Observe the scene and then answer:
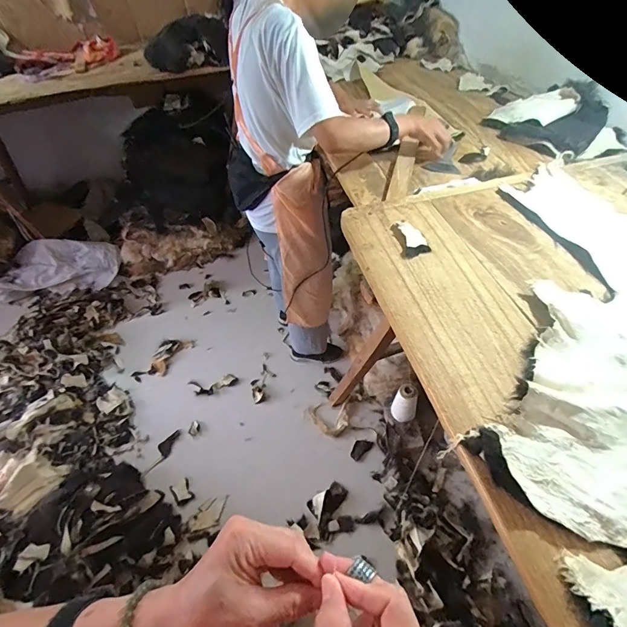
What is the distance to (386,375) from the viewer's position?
1505 mm

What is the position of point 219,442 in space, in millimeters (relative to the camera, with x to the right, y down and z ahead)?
(-368, 506, 1511)

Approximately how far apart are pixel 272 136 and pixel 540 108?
740 millimetres

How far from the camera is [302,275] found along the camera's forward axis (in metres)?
1.319

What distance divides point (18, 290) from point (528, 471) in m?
2.416

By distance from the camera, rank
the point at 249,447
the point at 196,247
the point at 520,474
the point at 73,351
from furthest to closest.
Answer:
1. the point at 196,247
2. the point at 73,351
3. the point at 249,447
4. the point at 520,474

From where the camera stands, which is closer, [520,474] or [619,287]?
[520,474]

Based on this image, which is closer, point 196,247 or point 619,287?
point 619,287

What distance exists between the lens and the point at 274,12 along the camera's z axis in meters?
0.832

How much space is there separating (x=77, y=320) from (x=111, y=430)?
0.640 m

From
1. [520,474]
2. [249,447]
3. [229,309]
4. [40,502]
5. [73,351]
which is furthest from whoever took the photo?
[229,309]

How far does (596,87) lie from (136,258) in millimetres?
2096

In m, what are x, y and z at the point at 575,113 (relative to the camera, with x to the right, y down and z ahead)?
(0.691, -0.529, 1.017)

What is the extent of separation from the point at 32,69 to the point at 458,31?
182.3cm

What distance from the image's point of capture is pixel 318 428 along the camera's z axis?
60.11 inches

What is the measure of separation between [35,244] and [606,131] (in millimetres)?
2429

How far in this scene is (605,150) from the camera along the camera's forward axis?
3.189 ft

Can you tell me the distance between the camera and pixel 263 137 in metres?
1.029

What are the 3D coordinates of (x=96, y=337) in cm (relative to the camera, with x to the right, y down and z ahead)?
(-103.3, 11.4, 183.7)

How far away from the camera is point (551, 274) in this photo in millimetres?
664

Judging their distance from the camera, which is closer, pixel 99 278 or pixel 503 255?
pixel 503 255

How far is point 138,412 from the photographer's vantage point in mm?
1627

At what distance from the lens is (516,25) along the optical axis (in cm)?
129.0
